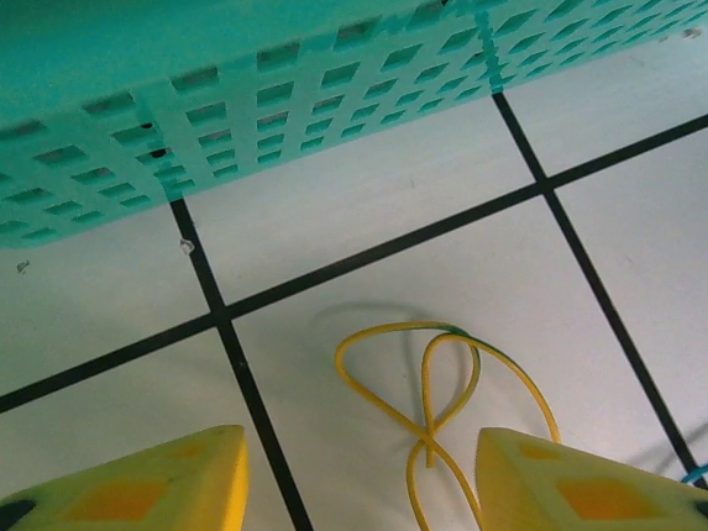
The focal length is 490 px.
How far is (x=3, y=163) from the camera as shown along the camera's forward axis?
0.063 m

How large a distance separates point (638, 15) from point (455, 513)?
12.6 cm

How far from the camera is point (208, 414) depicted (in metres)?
0.121

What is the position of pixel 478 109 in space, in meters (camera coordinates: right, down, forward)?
(0.038, -0.047, 0.148)

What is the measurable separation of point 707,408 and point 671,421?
0.039ft

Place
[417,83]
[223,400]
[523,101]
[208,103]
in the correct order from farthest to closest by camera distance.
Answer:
1. [523,101]
2. [223,400]
3. [417,83]
4. [208,103]

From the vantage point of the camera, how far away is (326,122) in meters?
0.106

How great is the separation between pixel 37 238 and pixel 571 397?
139 millimetres

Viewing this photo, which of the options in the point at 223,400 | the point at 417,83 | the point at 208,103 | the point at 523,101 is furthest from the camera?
the point at 523,101

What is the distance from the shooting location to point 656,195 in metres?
0.148

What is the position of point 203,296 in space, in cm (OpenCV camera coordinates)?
(-3.9, 0.8, 12.7)

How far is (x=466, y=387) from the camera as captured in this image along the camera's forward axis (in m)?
0.129

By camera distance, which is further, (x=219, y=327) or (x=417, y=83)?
(x=219, y=327)

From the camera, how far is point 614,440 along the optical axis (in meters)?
0.130

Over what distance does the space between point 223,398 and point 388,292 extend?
5.1 centimetres

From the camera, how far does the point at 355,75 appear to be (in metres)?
0.082

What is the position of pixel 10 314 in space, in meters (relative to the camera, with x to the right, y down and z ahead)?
(-0.086, 0.012, 0.121)

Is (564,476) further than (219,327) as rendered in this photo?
No

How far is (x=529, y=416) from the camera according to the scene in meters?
0.129

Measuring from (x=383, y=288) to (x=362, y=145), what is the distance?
1.66 inches

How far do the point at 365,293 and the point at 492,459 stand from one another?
5.8 centimetres

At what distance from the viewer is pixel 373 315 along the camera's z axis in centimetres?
13.1

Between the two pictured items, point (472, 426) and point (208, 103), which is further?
point (472, 426)
